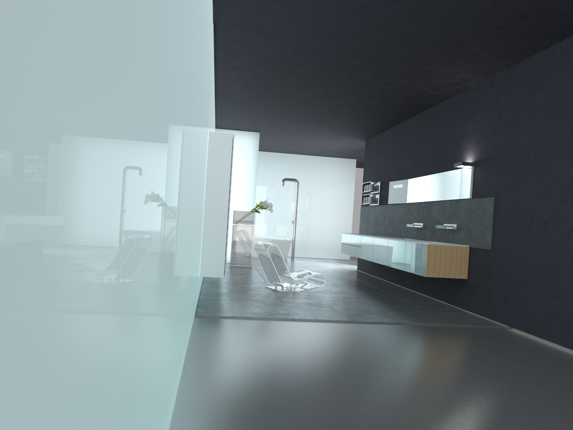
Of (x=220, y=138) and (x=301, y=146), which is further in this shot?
(x=301, y=146)

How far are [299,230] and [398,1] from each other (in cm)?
1304

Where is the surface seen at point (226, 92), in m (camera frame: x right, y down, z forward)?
(-1.19, -2.67, 9.95)

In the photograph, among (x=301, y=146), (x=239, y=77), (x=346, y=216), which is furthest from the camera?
(x=346, y=216)

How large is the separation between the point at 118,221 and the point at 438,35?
627 centimetres

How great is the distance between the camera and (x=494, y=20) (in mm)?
5804

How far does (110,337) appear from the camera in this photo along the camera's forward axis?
1040mm

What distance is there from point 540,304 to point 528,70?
3.23m

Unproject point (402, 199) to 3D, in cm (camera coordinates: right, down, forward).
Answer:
(261, -59, 1122)

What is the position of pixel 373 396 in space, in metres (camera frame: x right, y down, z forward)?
(0.67, 1.31, 3.83)

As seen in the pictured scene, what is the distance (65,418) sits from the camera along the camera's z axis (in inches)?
29.2

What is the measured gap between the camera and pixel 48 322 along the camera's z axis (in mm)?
634

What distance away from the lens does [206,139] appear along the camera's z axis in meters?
6.60

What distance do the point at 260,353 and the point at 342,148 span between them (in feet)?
39.5

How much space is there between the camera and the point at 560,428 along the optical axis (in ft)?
11.2

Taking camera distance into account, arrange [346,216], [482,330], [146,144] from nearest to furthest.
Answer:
[146,144], [482,330], [346,216]

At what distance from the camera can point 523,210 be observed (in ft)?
22.5

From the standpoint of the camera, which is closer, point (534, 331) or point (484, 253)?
point (534, 331)

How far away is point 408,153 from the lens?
11.2 m

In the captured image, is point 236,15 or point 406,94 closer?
point 236,15

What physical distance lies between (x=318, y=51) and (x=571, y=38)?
326 cm

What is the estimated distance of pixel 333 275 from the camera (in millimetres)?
12661

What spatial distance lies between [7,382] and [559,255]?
664 centimetres
